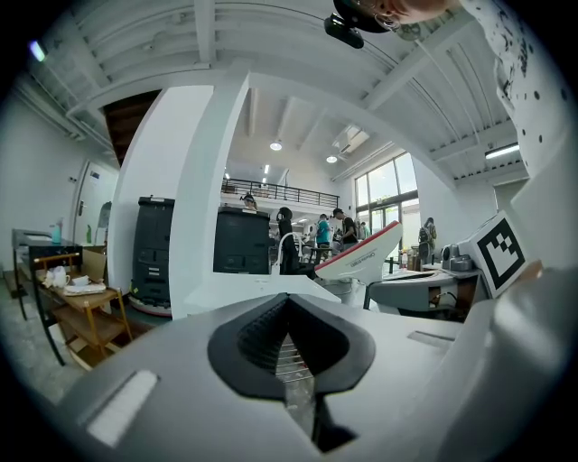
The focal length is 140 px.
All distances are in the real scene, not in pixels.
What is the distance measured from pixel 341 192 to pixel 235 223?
6820 mm

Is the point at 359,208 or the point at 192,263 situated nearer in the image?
the point at 192,263

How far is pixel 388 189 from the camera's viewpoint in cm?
466.4

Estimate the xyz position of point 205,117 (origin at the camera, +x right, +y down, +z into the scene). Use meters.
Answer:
(-0.561, -0.743, 0.683)

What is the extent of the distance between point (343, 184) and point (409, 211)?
3616mm

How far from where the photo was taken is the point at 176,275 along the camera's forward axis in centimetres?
61.1

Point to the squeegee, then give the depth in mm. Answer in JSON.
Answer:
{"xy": [361, 259], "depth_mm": 182}

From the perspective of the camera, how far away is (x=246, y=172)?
5.886 metres

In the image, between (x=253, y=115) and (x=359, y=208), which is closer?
(x=253, y=115)

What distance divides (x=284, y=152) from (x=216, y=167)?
20.485ft

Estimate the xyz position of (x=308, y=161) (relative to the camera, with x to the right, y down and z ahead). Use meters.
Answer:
(0.990, -3.364, 6.427)

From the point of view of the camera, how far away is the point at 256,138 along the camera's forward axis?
5.402 m

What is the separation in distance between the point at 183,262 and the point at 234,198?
4.570 meters

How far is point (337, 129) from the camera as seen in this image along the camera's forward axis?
4.640m

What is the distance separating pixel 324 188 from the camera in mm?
6739

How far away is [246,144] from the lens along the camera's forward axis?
5.443 metres

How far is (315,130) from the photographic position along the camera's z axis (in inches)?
191.33

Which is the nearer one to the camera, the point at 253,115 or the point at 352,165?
the point at 253,115
